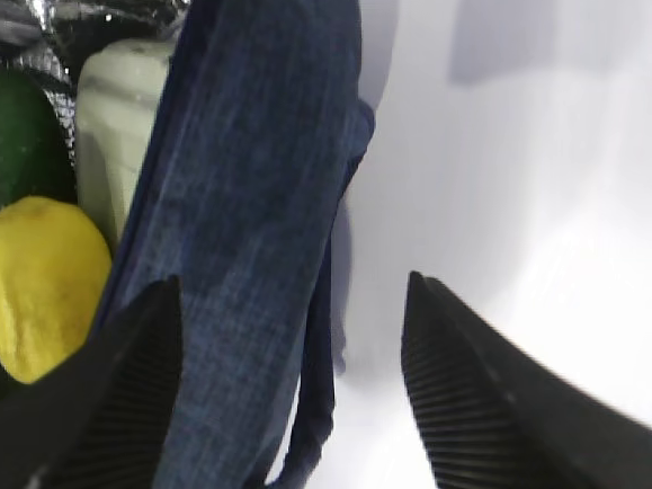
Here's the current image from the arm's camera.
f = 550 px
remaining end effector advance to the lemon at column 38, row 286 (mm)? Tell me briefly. Roughly 59 millimetres ahead of the tips.
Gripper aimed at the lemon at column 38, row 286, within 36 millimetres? no
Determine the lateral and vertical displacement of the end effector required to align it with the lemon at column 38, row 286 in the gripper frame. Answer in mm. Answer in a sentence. It's 82 millimetres to the left and 30 millimetres down.
